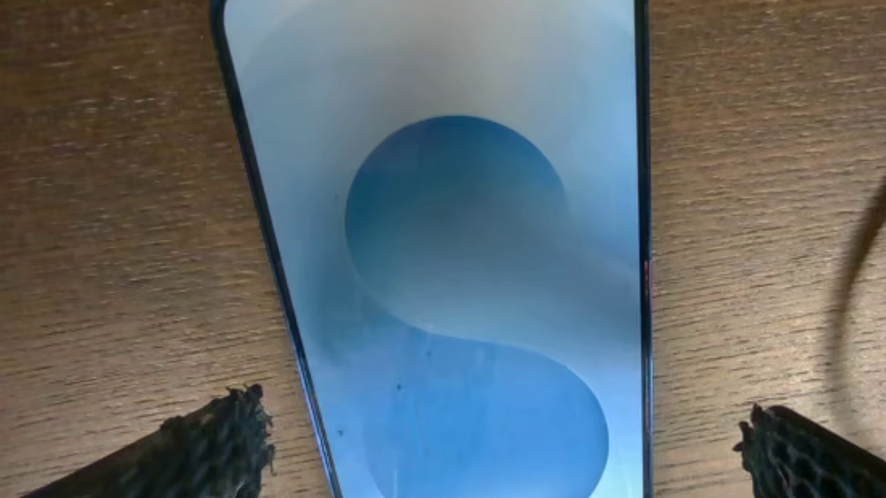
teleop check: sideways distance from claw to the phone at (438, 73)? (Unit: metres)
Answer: left by 0.013 metres
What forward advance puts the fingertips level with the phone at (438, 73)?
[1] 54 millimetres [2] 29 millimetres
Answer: 2
